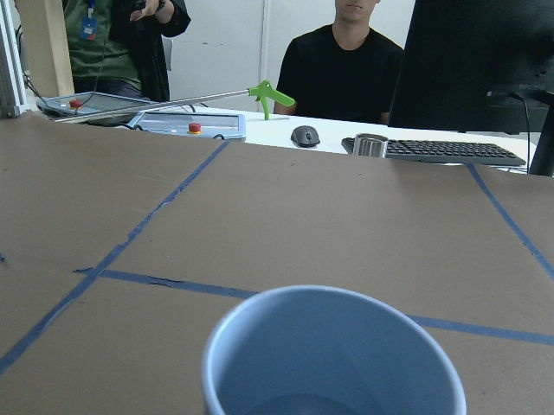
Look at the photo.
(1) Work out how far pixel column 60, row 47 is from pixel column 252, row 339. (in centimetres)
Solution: Around 149.4 centimetres.
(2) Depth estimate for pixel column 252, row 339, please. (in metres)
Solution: Pixel column 252, row 339 sits about 0.149 metres away.
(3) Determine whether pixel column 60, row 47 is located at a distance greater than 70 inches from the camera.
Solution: No.
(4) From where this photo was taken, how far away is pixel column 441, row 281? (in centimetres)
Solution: It's about 35.5 centimetres away.
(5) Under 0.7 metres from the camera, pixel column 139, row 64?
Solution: No.
